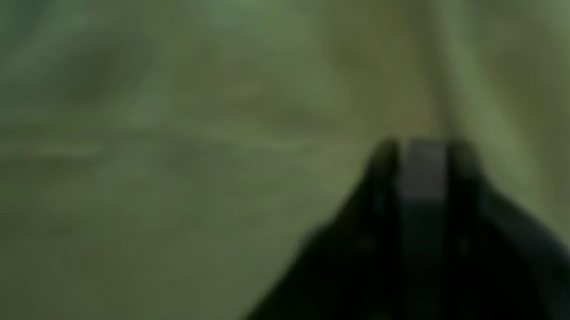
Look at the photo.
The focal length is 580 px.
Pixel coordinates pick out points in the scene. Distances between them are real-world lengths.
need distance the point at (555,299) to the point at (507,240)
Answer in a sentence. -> The distance separating the point at (555,299) and the point at (507,240) is roughly 14 mm.
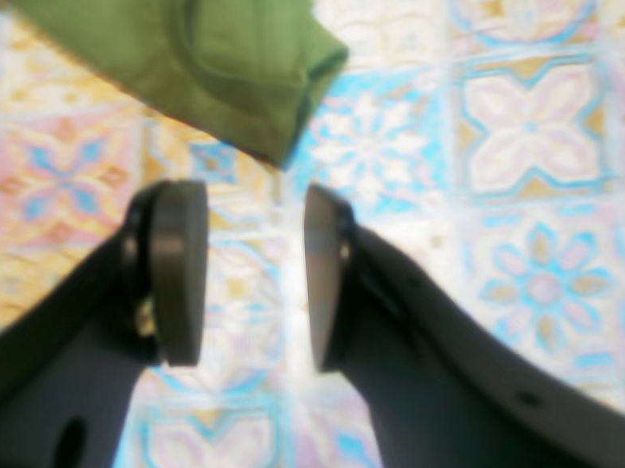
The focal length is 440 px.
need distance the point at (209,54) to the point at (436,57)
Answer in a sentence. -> The distance separating the point at (209,54) and the point at (436,57) is roughly 125 mm.
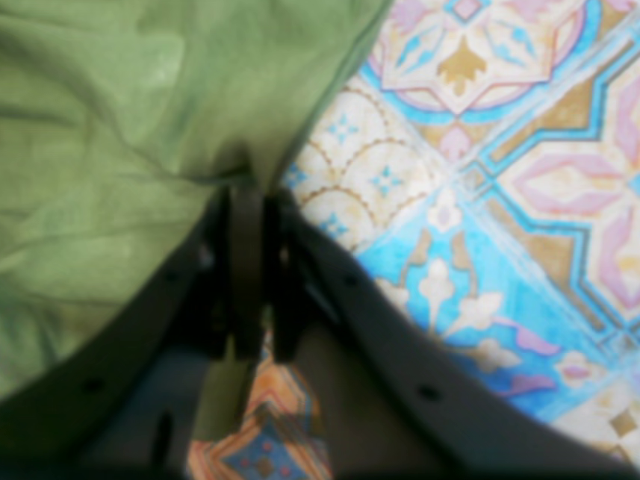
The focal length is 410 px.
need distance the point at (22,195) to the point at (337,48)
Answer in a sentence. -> The distance separating the point at (22,195) and the point at (337,48) is roughly 154 mm.
